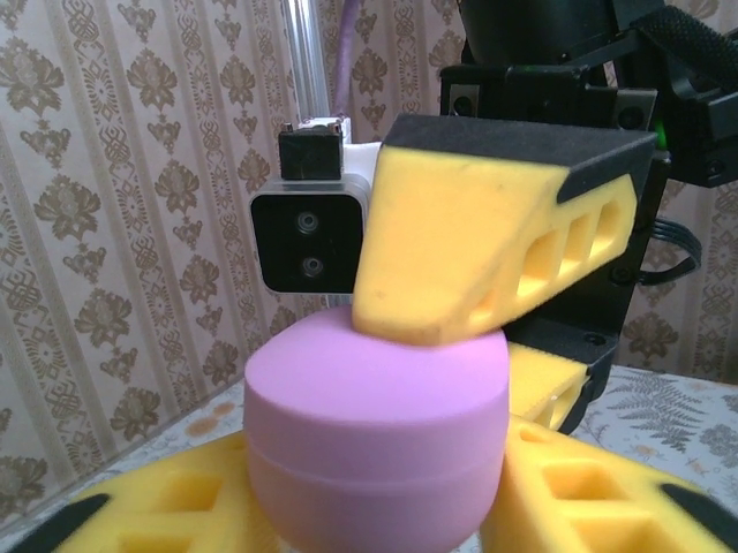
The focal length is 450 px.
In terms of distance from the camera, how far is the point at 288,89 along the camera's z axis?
76.7 cm

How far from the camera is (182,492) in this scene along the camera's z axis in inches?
2.59

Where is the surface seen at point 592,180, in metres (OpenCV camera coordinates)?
(0.037, -0.016, 0.075)

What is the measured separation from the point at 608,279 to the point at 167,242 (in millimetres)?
592

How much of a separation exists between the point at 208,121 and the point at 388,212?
0.650 metres

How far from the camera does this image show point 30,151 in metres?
0.467

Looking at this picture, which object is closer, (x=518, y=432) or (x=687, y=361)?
(x=518, y=432)

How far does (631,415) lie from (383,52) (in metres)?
0.618

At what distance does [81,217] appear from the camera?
1.685 feet

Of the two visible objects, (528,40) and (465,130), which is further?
(528,40)

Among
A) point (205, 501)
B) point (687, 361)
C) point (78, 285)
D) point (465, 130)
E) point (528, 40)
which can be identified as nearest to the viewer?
point (205, 501)

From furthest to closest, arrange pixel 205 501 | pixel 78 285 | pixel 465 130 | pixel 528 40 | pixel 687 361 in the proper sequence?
pixel 687 361
pixel 78 285
pixel 528 40
pixel 465 130
pixel 205 501

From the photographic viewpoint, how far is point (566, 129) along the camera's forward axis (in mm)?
86

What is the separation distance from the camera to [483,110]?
0.434 feet

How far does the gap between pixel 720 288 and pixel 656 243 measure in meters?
0.093

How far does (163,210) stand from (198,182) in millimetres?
70

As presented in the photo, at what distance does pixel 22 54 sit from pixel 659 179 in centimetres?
58.6

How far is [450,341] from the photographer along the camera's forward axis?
0.069m

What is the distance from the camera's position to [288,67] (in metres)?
0.762

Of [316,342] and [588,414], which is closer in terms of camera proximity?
[316,342]

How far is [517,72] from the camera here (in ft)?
0.399

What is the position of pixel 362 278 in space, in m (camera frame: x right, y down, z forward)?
(-0.002, 0.000, 0.075)

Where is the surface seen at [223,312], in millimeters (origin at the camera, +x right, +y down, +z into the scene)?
(-231, 55, 693)
